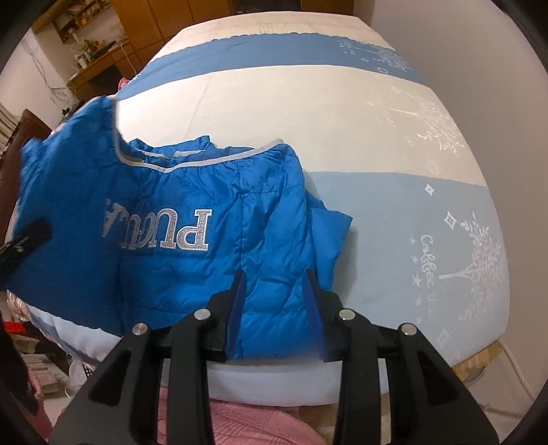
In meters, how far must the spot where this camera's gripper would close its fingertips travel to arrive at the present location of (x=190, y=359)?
0.081

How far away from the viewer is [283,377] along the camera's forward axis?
0.678ft

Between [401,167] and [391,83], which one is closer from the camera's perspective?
[401,167]

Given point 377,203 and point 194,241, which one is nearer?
point 194,241

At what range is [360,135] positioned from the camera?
31.6 centimetres

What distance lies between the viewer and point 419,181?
0.281 metres

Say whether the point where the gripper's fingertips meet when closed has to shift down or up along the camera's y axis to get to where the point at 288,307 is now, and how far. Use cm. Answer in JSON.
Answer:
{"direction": "down", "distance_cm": 4.5}

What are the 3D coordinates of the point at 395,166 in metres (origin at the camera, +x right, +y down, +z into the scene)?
(0.197, -0.096, 0.293)

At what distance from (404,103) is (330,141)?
251 mm

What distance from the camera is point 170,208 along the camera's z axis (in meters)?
0.243

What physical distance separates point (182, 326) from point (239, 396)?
0.227 metres

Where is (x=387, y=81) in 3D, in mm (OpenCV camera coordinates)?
(285, -363, 380)

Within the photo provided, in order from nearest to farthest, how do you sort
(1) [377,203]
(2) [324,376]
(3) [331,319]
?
(3) [331,319] < (2) [324,376] < (1) [377,203]

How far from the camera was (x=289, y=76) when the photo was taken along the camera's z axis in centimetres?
38.6

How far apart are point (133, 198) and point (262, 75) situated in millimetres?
378

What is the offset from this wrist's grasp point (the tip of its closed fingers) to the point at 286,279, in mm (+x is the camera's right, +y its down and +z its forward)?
(12, 18, 79)

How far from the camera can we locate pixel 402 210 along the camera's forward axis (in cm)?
26.8

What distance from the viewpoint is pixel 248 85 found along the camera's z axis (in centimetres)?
38.0

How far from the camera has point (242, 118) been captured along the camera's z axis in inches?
13.50

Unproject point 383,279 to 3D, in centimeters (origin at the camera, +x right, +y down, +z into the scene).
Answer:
(14.1, 7.0, 23.9)

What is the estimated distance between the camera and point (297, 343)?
19.3 centimetres

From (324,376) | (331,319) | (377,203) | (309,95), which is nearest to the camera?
(331,319)

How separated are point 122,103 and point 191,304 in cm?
62.2

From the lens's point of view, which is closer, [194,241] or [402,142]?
[194,241]

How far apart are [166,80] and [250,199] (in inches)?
20.03

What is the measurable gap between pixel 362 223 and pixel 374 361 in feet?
0.772

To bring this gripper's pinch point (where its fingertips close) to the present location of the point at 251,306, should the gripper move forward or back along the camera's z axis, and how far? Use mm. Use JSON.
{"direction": "forward", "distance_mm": 73}
